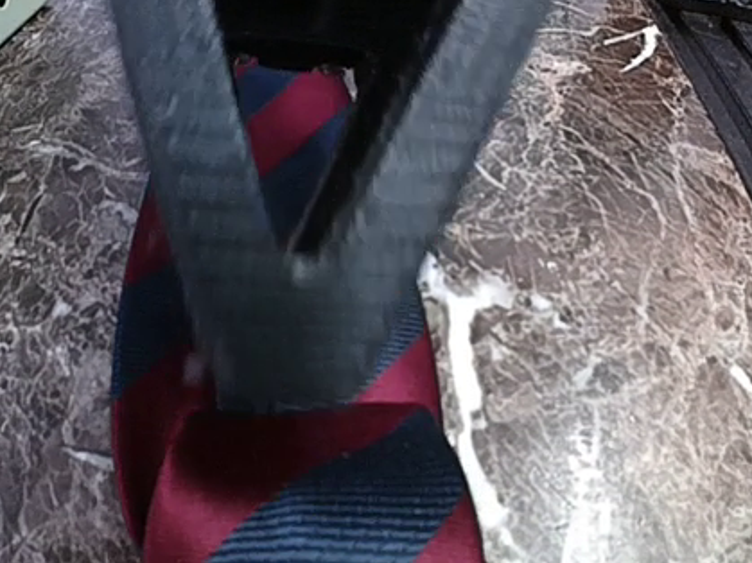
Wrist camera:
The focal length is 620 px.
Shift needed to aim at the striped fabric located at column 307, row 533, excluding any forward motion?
4 mm to the left and 32 mm up

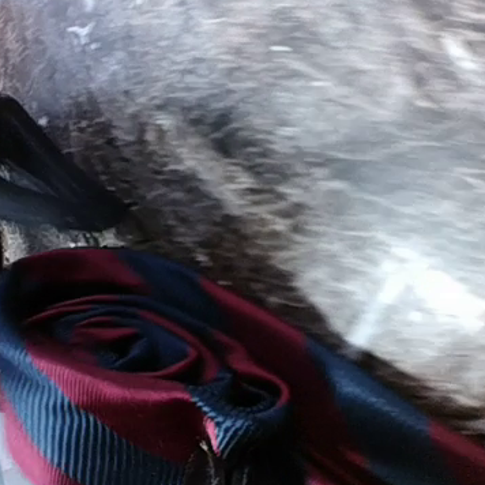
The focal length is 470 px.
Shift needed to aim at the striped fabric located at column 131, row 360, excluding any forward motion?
20 mm to the left and 22 mm up

